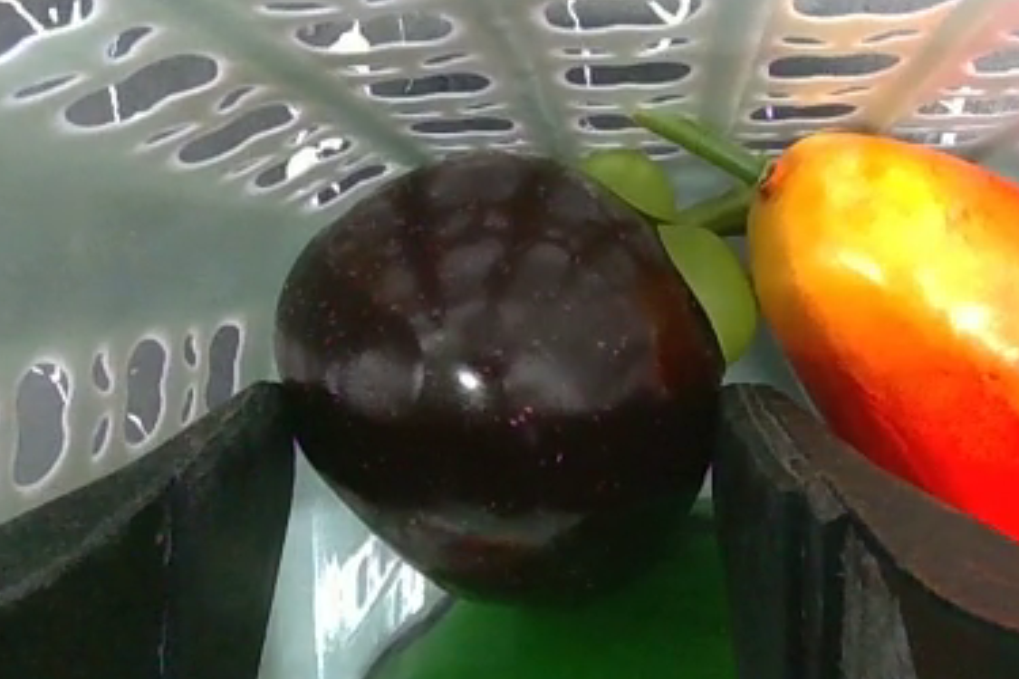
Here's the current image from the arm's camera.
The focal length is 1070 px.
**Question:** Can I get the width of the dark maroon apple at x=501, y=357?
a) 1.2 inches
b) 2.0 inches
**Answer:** b)

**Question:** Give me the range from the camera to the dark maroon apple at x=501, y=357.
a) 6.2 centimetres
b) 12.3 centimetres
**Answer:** b)

